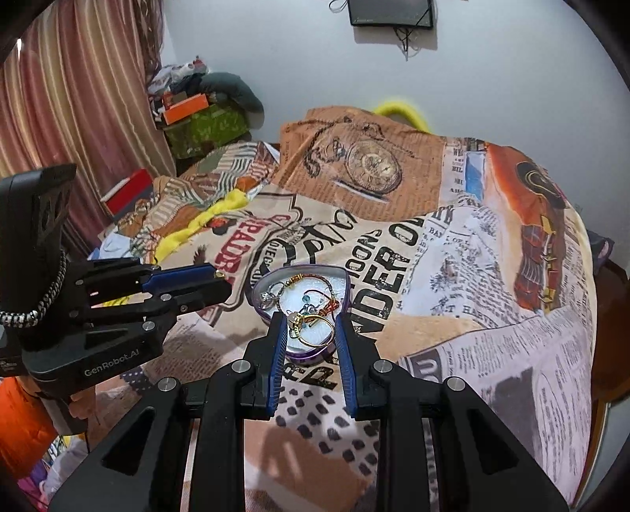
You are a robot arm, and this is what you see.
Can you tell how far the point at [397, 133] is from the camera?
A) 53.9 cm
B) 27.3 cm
A)
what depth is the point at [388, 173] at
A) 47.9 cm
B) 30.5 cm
A)
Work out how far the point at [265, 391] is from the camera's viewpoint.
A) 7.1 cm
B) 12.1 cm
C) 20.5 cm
A)
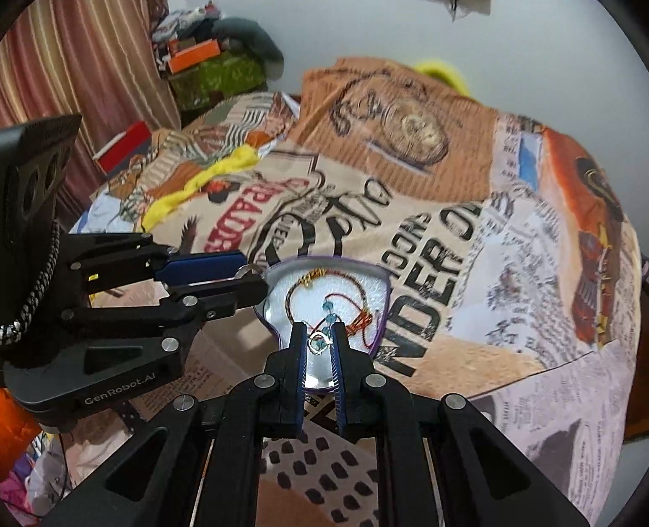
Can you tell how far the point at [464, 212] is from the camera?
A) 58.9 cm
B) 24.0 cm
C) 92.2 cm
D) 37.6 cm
B)
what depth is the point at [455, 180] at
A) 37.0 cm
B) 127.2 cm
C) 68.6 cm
A)
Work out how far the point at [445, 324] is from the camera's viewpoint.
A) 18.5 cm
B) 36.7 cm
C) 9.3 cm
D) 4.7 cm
A)
